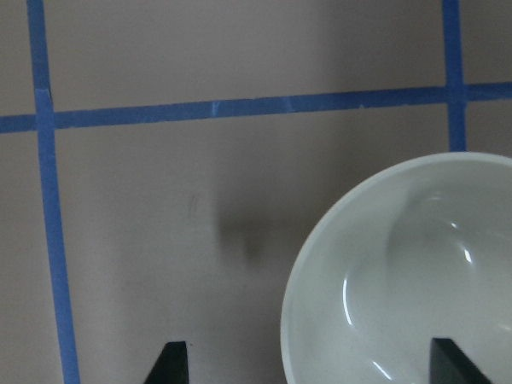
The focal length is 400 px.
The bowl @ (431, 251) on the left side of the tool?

Nope

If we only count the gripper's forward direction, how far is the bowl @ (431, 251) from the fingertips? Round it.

7 centimeters

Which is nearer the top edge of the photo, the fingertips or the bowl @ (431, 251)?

The bowl @ (431, 251)

